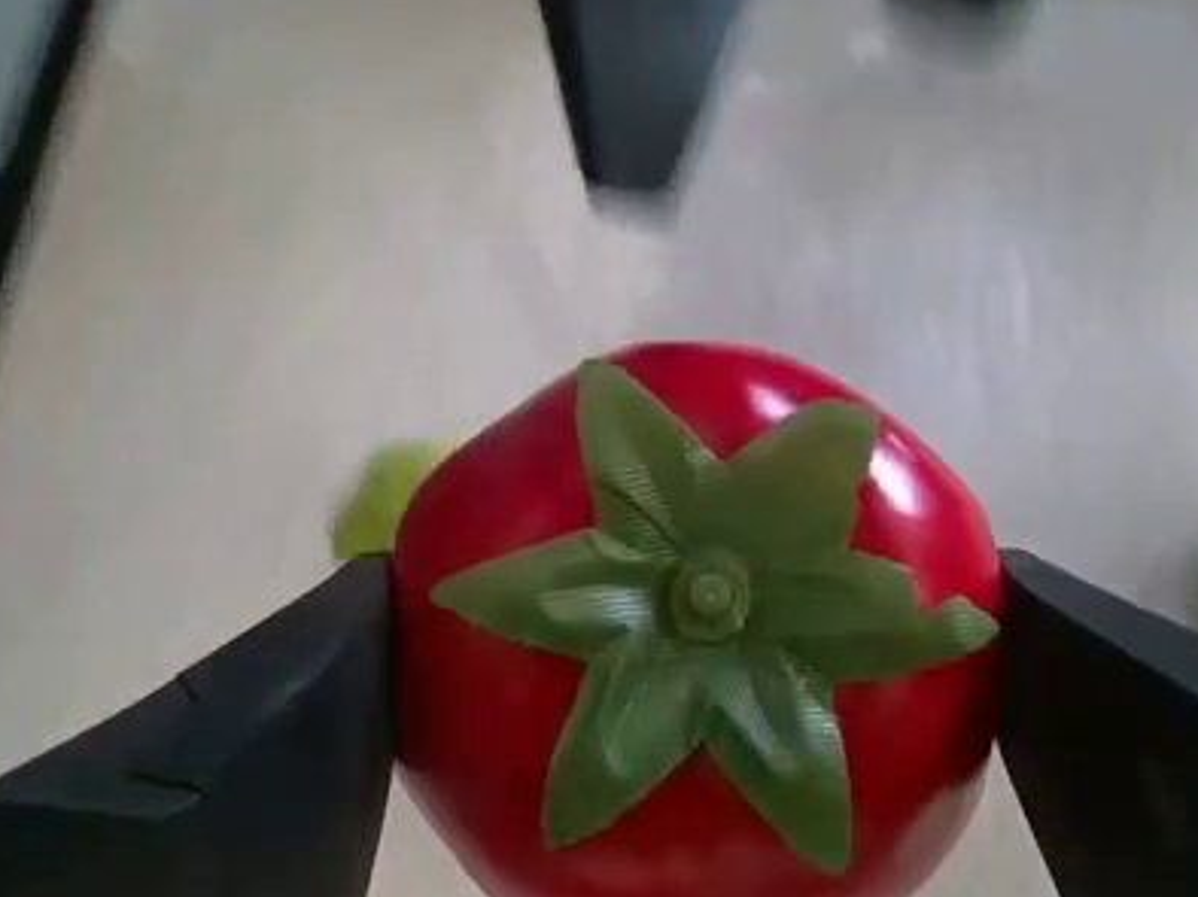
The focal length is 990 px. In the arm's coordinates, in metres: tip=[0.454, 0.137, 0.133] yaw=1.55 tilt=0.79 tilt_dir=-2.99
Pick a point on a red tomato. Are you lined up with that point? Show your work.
Red tomato: at (679, 652)
Going straight down, the gripper lands at: (713, 595)
Gap right in the image ≈ -0.003 m
Gap up in the image ≈ -0.009 m
Image right, in the arm's axes = (cos(yaw), sin(yaw)) = (cos(1.55), sin(1.55)) = (0.021, 1.000)
Image up, in the arm's axes = (-sin(yaw), cos(yaw)) = (-1.000, 0.021)
Move = gap right × image right + gap up × image up = -0.003 × (0.021, 1.000) + (-0.009) × (-1.000, 0.021) = (0.009, -0.003) m
New position = tip + move = (0.454, 0.137) + (0.009, -0.003) = (0.463, 0.134) m
Distance to move = √(0.009² + (-0.003)²) = 0.009 m
Lined up (within 0.02 m)? 0.009 < 0.02, so yes
